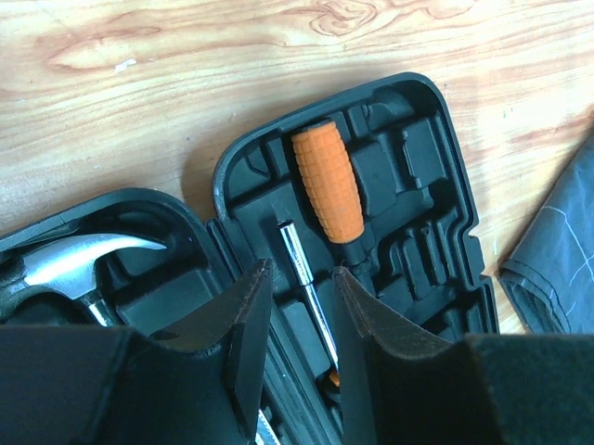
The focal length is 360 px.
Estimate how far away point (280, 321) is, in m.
0.183
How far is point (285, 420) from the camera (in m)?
0.195
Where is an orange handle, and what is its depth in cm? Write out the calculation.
Pixel: (320, 152)
Edge pixels: (312, 128), (350, 241)
Apparent size = sqrt((350 - 312)^2 + (241 - 128)^2) = 119 px
Physical size ≈ 6.1 cm
Depth = focal length * physical size / apparent size = 360 * 6.1 / 119 = 18.5 cm
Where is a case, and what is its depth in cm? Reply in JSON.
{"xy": [419, 260], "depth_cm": 22.6}
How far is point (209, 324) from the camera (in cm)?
8.2
